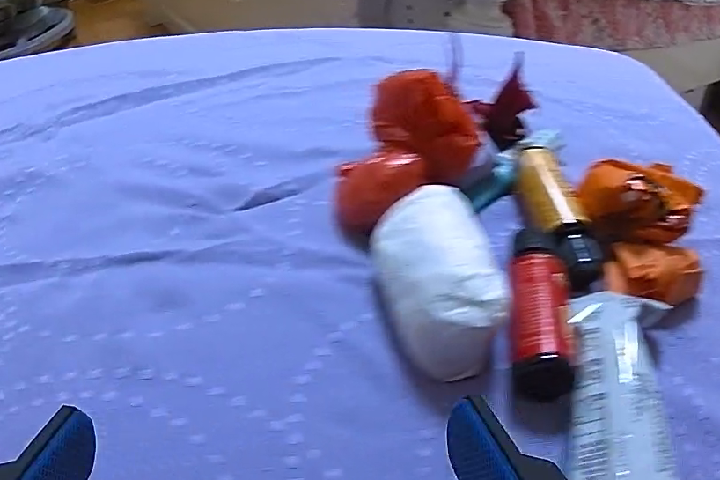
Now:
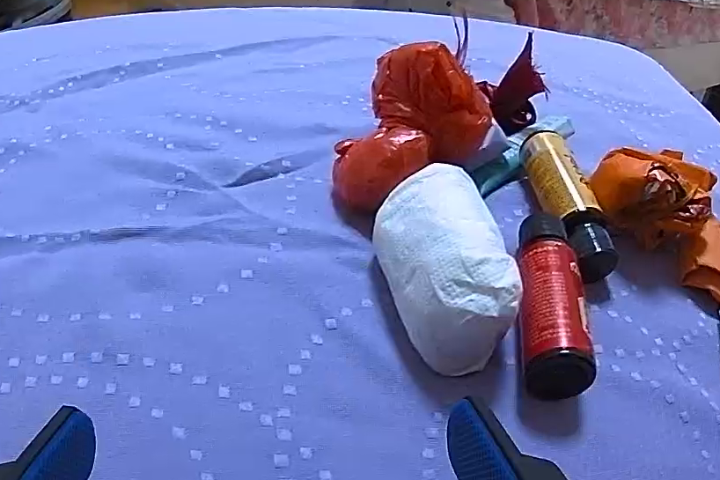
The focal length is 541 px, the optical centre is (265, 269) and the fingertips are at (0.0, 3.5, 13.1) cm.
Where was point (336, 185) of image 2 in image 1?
[337, 207]
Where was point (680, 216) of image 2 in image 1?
[660, 225]
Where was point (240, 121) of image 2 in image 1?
[246, 146]
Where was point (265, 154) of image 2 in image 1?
[270, 178]
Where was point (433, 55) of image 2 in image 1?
[424, 82]
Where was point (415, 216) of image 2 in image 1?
[408, 236]
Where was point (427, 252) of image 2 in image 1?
[418, 270]
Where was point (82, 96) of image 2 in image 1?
[93, 124]
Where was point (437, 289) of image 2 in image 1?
[428, 304]
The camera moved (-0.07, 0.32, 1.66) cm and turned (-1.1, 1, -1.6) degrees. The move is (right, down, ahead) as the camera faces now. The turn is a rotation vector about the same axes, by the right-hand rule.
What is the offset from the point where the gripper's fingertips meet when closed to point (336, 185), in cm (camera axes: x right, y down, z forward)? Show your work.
Match in image 1: (337, 207)
Lens distortion: small
Corrected for the turn = (337, 207) rotated by (1.1, -1, 1.6) degrees = (329, 199)
Shift in y = 199 − 185 = 14 px
Pixels from centre = 199 − 269 = -70 px
Depth = (focal length × move down − pixels from centre × move ahead) ÷ shift = (541 × 0.32 − (-70) × 1.66) ÷ 14 = (173.12 − (-116.2)) ÷ 14 = 289.32 ÷ 14 = 20.7 cm
Right of the camera = (x − centre x) × depth ÷ focal length = (336 − 265) × 20.7 ÷ 541 = 2.7 cm
Down from the camera = (y − centre y) × depth ÷ focal length = (185 − 269) × 20.7 ÷ 541 = -3.2 cm
From the fingertips = (right, down, depth) − fingertips = (2.7, -3.2, 20.7) − (0.0, 3.5, 13.1) = (2.7, -6.7, 7.6) cm
Is that point where the fingertips would close? no
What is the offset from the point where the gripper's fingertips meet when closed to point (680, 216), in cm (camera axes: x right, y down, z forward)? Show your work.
Match in image 1: (660, 225)
Lens distortion: too large to triangulate
Depth by eye ≈ 17.2 cm
Right of the camera ≈ 17.0 cm
Down from the camera ≈ -2.2 cm
From the fingertips = (right, down, depth) − fingertips = (17.0, -2.2, 17.2) − (0.0, 3.5, 13.1) = (17.0, -5.7, 4.1) cm
Is that point where the fingertips would close? no
